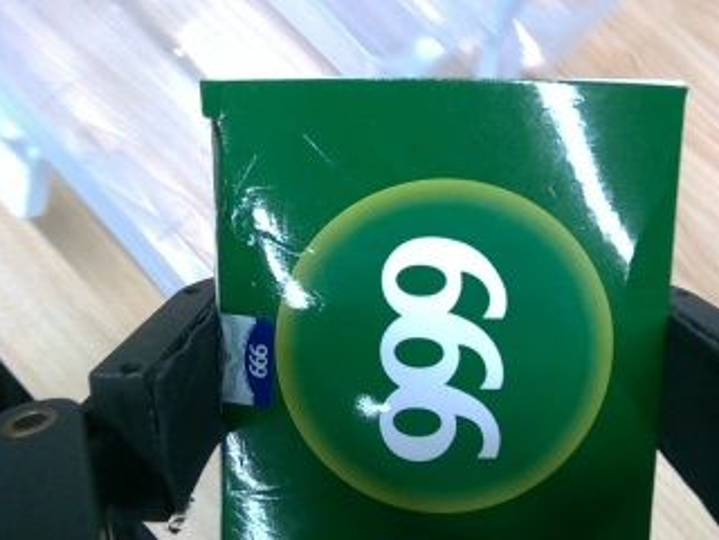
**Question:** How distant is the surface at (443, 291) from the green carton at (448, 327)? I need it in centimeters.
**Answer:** 0.6 centimeters

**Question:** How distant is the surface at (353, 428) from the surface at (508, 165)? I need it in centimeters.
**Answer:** 5.0 centimeters

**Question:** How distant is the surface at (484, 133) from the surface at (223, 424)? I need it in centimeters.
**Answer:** 6.4 centimeters

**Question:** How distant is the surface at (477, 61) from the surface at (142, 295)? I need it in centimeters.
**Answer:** 25.8 centimeters

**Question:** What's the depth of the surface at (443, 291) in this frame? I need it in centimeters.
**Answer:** 7.8 centimeters

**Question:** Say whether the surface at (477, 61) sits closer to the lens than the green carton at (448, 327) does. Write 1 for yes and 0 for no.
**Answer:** 0

